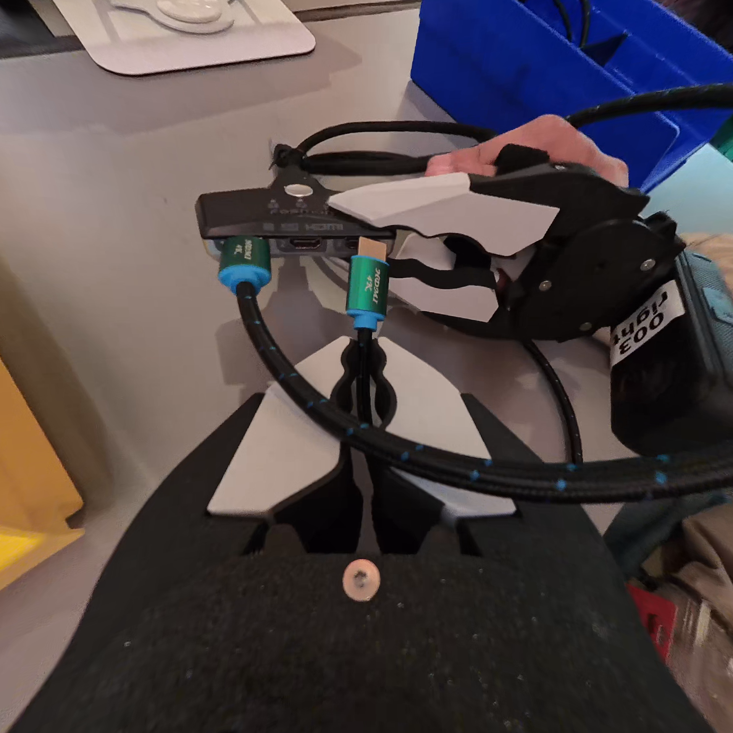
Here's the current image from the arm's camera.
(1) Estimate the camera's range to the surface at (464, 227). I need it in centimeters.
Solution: 14.0 cm
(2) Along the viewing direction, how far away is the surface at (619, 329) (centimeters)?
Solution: 16.3 cm
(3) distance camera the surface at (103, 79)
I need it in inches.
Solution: 10.7 in
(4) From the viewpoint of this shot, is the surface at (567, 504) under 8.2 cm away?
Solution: Yes
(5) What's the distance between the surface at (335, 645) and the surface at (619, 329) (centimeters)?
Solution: 19.3 cm
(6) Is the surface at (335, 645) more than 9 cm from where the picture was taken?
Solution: No
